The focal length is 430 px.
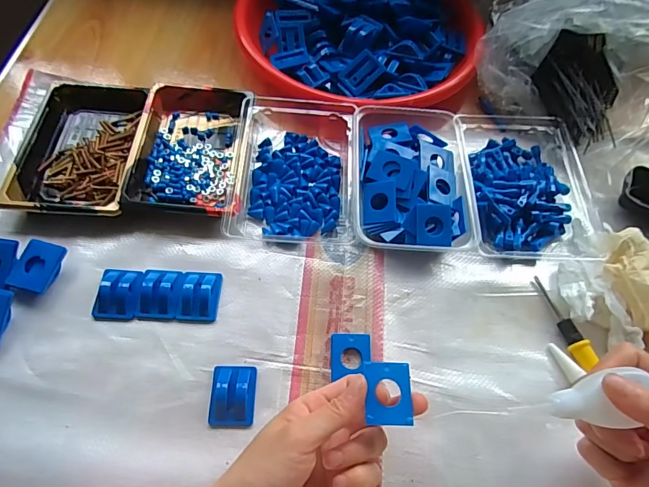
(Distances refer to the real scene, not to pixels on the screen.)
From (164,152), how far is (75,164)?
86 millimetres

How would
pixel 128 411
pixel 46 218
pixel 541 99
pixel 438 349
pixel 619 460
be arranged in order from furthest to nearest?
1. pixel 541 99
2. pixel 46 218
3. pixel 438 349
4. pixel 128 411
5. pixel 619 460

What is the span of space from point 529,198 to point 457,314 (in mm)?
139

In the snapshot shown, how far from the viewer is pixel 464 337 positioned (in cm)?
37.0

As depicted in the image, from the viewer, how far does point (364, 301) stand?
37.9 cm

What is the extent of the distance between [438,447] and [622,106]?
0.431 metres

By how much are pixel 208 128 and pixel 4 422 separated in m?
0.323

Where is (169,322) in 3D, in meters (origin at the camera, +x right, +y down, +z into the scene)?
(-0.132, 0.067, 0.361)

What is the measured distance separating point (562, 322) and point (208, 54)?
49.2 cm

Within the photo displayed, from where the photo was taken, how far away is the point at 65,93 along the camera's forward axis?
464 millimetres

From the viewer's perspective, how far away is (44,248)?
1.196 feet

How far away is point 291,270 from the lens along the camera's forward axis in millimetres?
392

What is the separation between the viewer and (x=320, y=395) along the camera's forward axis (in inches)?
11.98

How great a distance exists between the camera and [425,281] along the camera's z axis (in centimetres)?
39.4

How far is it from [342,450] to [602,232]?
307mm

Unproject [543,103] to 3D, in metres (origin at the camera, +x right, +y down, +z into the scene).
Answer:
(0.245, -0.157, 0.479)

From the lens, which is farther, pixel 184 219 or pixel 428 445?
pixel 184 219

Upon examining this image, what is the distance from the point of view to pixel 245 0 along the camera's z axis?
524 mm

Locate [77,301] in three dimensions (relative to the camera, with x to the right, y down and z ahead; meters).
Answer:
(-0.212, 0.050, 0.364)

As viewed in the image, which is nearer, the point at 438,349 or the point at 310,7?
the point at 438,349

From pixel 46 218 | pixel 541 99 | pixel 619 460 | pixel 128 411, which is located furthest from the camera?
pixel 541 99

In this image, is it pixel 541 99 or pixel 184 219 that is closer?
pixel 184 219

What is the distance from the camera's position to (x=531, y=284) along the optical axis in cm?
39.7
